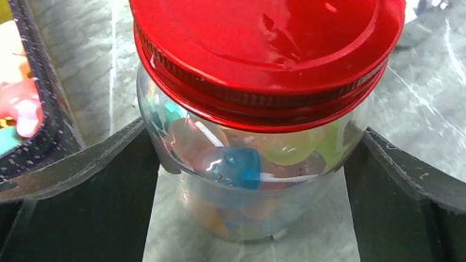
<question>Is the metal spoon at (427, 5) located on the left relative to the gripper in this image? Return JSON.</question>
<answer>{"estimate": false}</answer>
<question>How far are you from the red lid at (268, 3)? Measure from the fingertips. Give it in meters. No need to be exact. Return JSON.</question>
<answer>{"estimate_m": 0.08}</answer>
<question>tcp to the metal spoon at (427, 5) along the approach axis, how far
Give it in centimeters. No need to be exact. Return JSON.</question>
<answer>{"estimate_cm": 10}</answer>
